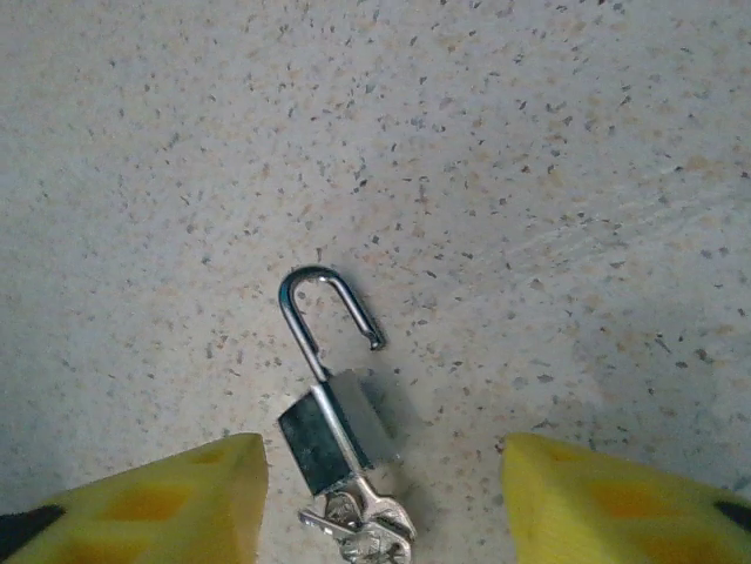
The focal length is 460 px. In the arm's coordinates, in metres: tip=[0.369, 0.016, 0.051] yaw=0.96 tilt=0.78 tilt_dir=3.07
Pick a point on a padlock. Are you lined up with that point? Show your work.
Padlock: pixel (335, 411)
Spot straight below the gripper: (450, 433)
Gap right in the image: about -0.025 m
Gap up in the image: about 0.007 m
Image right, in the arm's axes = (cos(yaw), sin(yaw)) = (cos(0.96), sin(0.96)) = (0.574, 0.819)
Image up, in the arm's axes = (-sin(yaw), cos(yaw)) = (-0.819, 0.574)
Move = gap right * image right + gap up * image up = -0.025 * (0.574, 0.819) + 0.007 * (-0.819, 0.574) = (-0.020, -0.016) m
Target = tip + move = (0.369, 0.016) + (-0.020, -0.016) = (0.349, 0.000) m
Length of the move = sqrt((-0.020)^2 + (-0.016)^2) = 0.026 m
Lined up (within 0.02 m)? 0.026 >= 0.02, so no
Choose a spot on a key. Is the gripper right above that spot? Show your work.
Key: pixel (364, 535)
Spot straight below the gripper: (450, 433)
Gap right in the image: about -0.025 m
Gap up in the image: about -0.029 m
Image right, in the arm's axes = (cos(yaw), sin(yaw)) = (cos(0.96), sin(0.96)) = (0.574, 0.819)
Image up, in the arm's axes = (-sin(yaw), cos(yaw)) = (-0.819, 0.574)
Move = gap right * image right + gap up * image up = -0.025 * (0.574, 0.819) + (-0.029) * (-0.819, 0.574) = (0.009, -0.037) m
Target = tip + move = (0.369, 0.016) + (0.009, -0.037) = (0.378, -0.021) m
Length of the move = sqrt(0.009^2 + (-0.037)^2) = 0.038 m
Lined up (within 0.02 m)? 0.038 >= 0.02, so no
